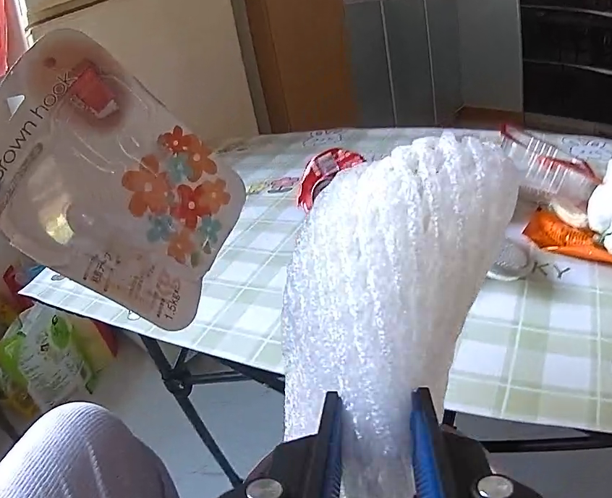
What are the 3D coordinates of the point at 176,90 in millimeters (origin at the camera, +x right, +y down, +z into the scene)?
(-283, -339, 887)

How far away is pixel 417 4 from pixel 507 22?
538 millimetres

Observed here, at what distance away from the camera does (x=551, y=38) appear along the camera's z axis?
1718 millimetres

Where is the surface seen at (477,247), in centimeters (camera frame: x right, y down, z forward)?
(4.8, -0.1, 11.9)

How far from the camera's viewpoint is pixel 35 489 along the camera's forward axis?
0.28 metres

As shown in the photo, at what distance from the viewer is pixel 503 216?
12.2cm

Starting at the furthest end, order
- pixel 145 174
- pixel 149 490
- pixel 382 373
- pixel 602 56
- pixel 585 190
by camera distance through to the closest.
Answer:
pixel 602 56 → pixel 585 190 → pixel 149 490 → pixel 145 174 → pixel 382 373

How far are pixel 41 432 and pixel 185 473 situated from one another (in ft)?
1.87

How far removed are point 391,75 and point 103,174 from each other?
5.148 feet

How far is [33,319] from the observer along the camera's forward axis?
0.95 meters

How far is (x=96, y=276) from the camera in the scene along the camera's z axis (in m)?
0.21

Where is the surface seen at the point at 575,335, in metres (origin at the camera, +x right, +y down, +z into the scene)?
(0.207, 0.064, 0.294)

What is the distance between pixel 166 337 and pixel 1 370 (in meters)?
0.87

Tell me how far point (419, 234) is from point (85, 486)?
360 mm

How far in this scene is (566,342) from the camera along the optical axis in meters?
0.29

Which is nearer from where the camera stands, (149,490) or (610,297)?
(610,297)

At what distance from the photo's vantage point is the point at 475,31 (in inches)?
76.21

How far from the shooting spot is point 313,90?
114.6 centimetres

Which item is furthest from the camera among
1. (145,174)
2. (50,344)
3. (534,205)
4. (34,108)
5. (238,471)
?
(50,344)

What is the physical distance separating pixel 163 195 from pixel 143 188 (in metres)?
0.01

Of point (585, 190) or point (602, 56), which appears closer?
point (585, 190)

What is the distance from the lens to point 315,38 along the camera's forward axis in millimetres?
1098

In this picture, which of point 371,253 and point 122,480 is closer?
point 371,253
